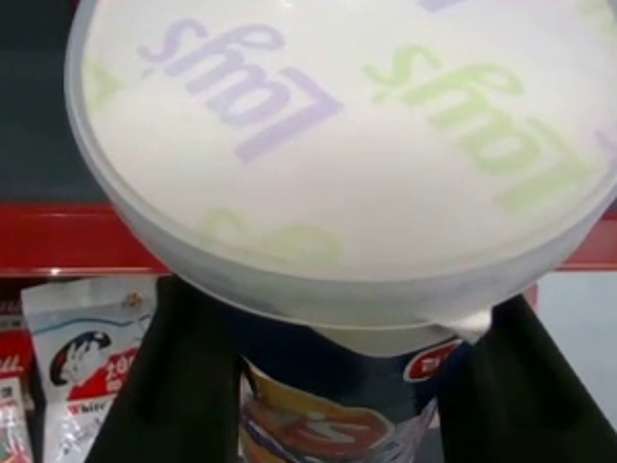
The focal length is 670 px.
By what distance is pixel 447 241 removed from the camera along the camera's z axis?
0.220ft

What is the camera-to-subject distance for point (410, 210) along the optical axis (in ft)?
0.223

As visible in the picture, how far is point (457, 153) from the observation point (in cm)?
7.0

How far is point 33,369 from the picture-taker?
69.1cm

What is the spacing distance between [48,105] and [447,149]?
0.380m

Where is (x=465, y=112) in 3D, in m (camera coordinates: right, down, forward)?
(0.016, -0.012, 0.072)

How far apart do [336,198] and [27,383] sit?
700mm

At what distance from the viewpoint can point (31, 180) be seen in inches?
13.89

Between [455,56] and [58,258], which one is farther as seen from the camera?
[58,258]

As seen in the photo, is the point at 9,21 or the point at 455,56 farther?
the point at 9,21

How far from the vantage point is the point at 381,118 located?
0.072 meters

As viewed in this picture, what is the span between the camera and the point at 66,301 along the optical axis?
718 millimetres

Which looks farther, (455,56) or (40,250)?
(40,250)

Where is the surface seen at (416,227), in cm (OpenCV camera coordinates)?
(1.1, 0.0, 6.7)

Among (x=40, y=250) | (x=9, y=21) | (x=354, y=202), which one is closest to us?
(x=354, y=202)

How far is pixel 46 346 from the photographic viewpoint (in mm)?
693

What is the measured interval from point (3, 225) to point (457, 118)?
1.046 ft

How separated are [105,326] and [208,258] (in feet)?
2.266

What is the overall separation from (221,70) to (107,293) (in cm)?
69.6

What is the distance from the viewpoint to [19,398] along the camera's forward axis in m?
0.669

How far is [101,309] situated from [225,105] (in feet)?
2.284

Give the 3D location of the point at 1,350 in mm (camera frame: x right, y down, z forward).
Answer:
(-323, 125, 692)

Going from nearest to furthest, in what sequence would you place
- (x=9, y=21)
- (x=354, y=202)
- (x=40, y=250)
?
(x=354, y=202) < (x=40, y=250) < (x=9, y=21)
